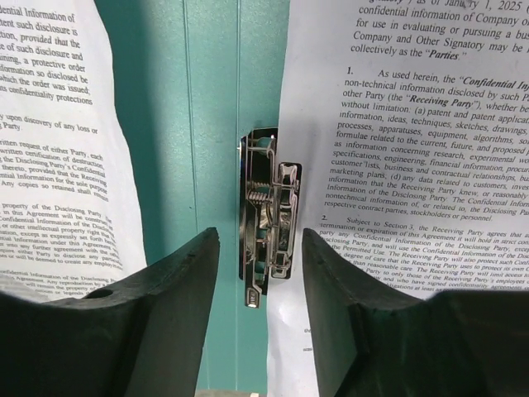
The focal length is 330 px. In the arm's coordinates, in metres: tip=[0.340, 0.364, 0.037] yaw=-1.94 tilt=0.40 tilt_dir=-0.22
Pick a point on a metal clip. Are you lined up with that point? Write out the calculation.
Metal clip: at (269, 184)
Where the gripper would land: (260, 229)
Offset right in the image ≈ 0.005 m
Offset up in the image ≈ 0.024 m
Image right, in the arm's axes = (cos(yaw), sin(yaw)) = (cos(-1.94), sin(-1.94)) = (-0.361, -0.933)
Image up, in the arm's axes = (-sin(yaw), cos(yaw)) = (0.933, -0.361)
Move = offset right * image right + offset up * image up = 0.005 * (-0.361, -0.933) + 0.024 * (0.933, -0.361) = (0.021, -0.013) m
Target = tip + move = (0.340, 0.364) + (0.021, -0.013) = (0.361, 0.351) m
Distance to move = sqrt(0.021^2 + (-0.013)^2) = 0.025 m
Lined up (within 0.02 m)? 0.025 >= 0.02, so no
